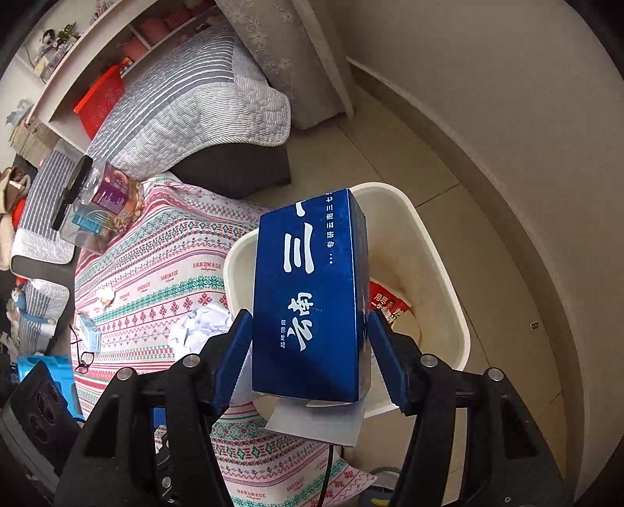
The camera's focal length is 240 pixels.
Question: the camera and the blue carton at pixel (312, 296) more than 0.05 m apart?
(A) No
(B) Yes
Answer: (B) Yes

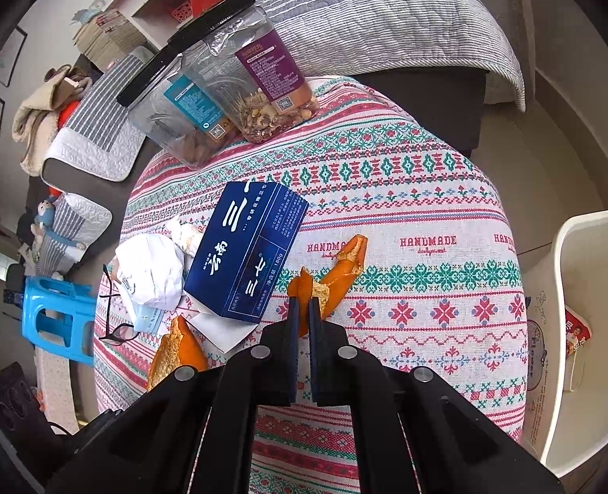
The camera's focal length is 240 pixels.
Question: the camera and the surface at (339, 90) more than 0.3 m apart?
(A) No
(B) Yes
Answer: (A) No

